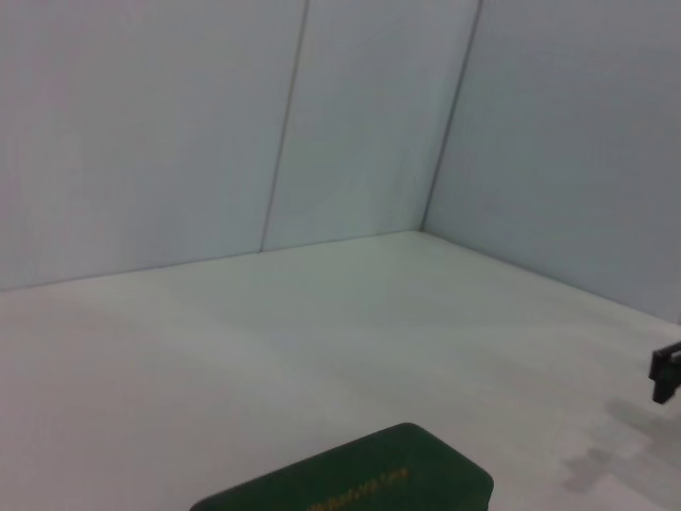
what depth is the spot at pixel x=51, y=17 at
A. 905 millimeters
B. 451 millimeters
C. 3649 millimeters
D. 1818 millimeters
B. 451 millimeters
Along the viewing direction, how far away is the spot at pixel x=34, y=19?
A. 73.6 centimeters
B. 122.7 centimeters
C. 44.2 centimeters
C. 44.2 centimeters
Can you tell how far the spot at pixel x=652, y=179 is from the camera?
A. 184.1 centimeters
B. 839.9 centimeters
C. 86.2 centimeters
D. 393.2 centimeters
C. 86.2 centimeters
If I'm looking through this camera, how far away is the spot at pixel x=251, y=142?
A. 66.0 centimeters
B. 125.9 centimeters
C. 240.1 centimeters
A. 66.0 centimeters
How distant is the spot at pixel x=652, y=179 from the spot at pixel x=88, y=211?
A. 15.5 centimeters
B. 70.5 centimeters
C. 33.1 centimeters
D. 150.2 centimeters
B. 70.5 centimeters
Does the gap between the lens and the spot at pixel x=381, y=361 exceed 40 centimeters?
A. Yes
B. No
A. Yes
